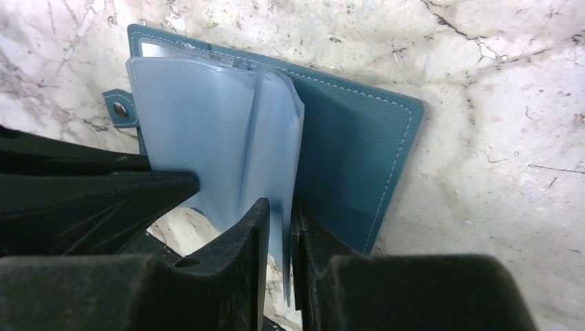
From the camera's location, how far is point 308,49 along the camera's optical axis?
0.413 feet

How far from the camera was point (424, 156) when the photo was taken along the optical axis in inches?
4.64

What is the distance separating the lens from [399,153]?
0.120 m

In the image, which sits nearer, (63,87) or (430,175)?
(430,175)

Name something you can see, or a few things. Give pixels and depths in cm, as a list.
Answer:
- teal cover (352,158): 12.9 cm

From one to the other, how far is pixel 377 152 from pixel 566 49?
0.066 m

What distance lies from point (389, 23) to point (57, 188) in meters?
0.146

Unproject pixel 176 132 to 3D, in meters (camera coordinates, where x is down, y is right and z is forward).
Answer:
(-0.018, -0.060, 0.150)

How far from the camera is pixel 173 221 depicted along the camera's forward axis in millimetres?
214

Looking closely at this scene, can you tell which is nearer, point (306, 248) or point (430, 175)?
point (306, 248)

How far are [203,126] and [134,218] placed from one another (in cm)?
5.9

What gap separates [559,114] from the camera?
0.309 feet

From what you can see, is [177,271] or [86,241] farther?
[86,241]

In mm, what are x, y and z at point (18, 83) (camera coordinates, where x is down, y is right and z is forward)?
(-74, -240, 257)

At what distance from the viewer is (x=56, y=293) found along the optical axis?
0.031 metres

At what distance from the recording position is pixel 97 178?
132 mm

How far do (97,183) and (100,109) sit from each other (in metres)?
0.108

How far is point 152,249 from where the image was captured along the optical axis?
9.56 inches
